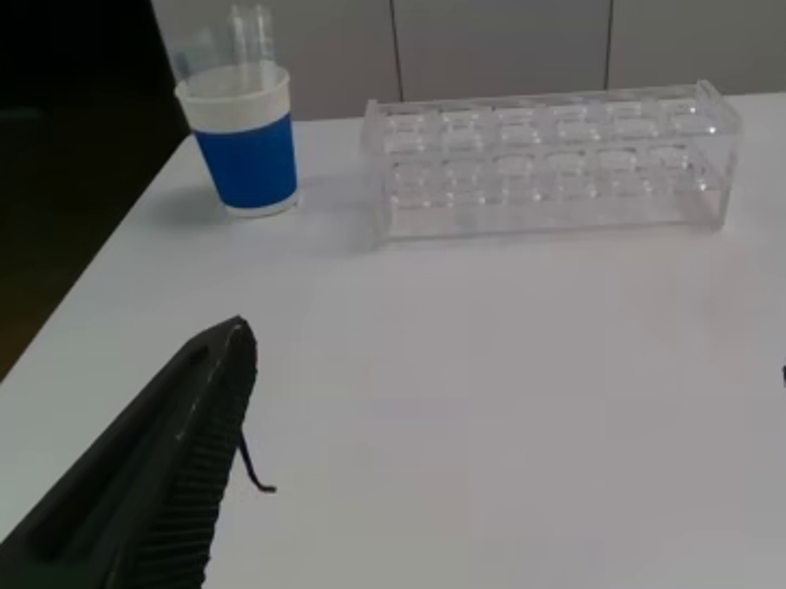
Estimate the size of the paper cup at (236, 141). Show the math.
True size ≈ 10.3 cm
Edge pixels: (231, 65), (242, 214)
Size in the image = √((242 - 231)² + (214 - 65)²) = 149 px
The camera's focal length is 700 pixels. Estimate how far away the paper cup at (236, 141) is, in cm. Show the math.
Depth = focal length · true size / size in the image = 700 · 10.3 / 149 = 48.4 cm
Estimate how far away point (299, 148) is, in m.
0.613
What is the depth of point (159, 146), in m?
2.546
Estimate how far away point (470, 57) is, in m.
1.317
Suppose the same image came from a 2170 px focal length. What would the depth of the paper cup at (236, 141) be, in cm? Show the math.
Depth = focal length · true size / size in the image = 2170 · 10.3 / 149 = 150.0 cm
